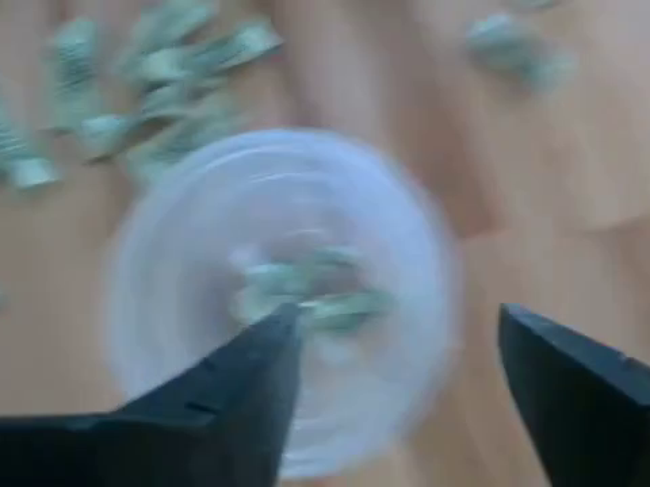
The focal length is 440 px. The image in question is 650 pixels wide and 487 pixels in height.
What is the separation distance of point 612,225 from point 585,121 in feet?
0.191

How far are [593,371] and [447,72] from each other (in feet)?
0.670

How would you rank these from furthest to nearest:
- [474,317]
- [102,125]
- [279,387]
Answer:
[102,125] > [474,317] > [279,387]

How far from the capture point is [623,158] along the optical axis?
0.222m

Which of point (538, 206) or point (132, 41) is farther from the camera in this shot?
point (132, 41)

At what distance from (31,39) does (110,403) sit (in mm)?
197

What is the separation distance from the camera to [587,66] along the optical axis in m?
0.229

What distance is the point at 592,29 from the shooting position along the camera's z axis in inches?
9.12

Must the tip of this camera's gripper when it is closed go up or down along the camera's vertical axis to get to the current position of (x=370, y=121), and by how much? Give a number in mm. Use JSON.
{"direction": "up", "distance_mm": 84}

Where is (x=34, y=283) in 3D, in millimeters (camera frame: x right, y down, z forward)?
(-146, 20, 235)

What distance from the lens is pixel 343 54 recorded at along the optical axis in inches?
9.41

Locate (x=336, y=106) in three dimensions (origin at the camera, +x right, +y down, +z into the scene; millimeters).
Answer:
(7, -73, 236)

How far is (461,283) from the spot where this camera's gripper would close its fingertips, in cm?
12.4

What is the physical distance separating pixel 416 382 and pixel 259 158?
0.093 m

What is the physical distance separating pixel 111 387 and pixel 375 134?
18.5 centimetres

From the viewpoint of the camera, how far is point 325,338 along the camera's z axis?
19.5 cm

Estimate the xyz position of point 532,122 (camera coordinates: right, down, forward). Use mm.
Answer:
(112, -66, 228)

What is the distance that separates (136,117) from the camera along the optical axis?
0.780 feet

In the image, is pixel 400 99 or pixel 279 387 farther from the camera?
pixel 400 99

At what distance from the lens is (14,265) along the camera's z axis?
0.777 feet

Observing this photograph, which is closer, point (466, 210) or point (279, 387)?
point (279, 387)

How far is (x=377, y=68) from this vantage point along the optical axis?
237 millimetres

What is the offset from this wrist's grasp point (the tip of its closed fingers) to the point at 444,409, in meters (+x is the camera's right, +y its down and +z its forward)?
(0.040, 0.064, 0.107)

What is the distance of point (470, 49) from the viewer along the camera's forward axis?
23.5 centimetres

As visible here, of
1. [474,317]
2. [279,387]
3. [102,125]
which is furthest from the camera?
[102,125]

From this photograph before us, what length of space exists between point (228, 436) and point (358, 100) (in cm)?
20.3

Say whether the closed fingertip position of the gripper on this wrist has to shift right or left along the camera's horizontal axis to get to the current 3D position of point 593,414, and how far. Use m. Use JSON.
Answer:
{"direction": "right", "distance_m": 0.022}
